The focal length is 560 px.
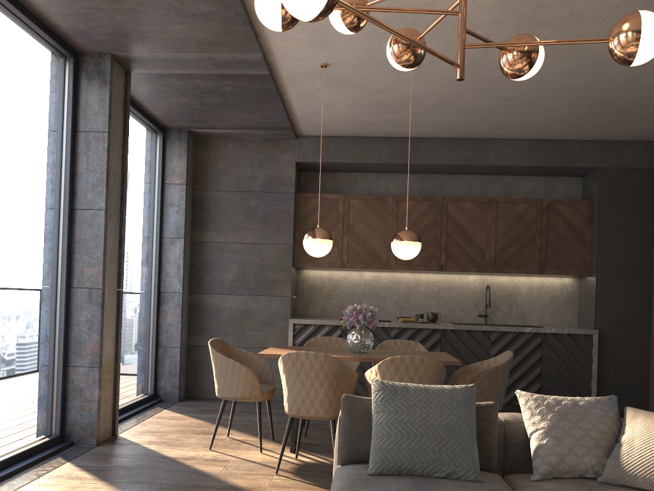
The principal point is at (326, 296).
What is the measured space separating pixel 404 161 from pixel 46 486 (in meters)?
4.78

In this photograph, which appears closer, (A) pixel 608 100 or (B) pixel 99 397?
(B) pixel 99 397

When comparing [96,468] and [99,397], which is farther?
[99,397]

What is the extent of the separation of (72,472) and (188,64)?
3.15m

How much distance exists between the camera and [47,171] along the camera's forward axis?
404 cm

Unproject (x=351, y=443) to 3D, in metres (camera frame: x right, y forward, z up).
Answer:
(0.12, 2.81, -0.73)

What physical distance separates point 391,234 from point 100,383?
3603 mm

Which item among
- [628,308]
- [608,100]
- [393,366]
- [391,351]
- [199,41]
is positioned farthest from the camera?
[628,308]

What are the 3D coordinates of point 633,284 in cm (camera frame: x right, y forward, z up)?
(337, 621, 14)

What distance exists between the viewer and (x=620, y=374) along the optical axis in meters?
6.21

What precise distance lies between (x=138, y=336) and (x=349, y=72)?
3300mm

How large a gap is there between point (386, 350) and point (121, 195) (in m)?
2.55

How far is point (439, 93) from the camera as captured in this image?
5050 mm

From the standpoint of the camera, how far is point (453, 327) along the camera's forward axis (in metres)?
6.24

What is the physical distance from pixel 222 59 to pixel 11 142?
5.43 feet

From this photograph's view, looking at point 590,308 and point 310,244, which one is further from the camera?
point 590,308

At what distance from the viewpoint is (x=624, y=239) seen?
20.4 ft

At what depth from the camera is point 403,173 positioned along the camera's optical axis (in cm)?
688

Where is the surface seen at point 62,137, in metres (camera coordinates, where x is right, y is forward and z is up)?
(-1.98, 4.23, 1.20)

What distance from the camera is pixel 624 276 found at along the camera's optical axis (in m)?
6.22

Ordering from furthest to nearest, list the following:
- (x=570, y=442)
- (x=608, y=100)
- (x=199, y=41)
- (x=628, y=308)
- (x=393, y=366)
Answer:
1. (x=628, y=308)
2. (x=608, y=100)
3. (x=199, y=41)
4. (x=393, y=366)
5. (x=570, y=442)

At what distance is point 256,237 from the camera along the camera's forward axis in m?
6.50

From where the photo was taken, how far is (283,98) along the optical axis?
5312 millimetres
